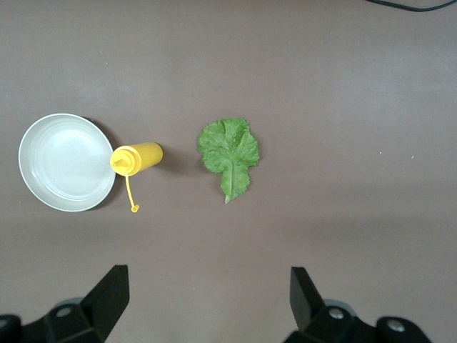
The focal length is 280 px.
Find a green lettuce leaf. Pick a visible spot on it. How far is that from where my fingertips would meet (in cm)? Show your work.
Where the fingertips would meet: at (212, 273), depth ≈ 16.4 cm
Green lettuce leaf: at (227, 146), depth ≈ 54.3 cm
Forward = object depth - fingertip depth = 54.3 - 16.4 = 37.9 cm
Right of the fingertips ≈ 0.5 cm
Down from the fingertips ≈ -11.2 cm
Straight-line distance = √(forward² + right² + down²) = √(37.9² + 0.5² + (-11.2)²) = 39.5 cm
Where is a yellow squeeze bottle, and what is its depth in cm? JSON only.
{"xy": [129, 160], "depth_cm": 41.6}
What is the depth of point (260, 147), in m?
0.56
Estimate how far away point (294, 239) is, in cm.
58.4
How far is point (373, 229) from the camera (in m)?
0.57
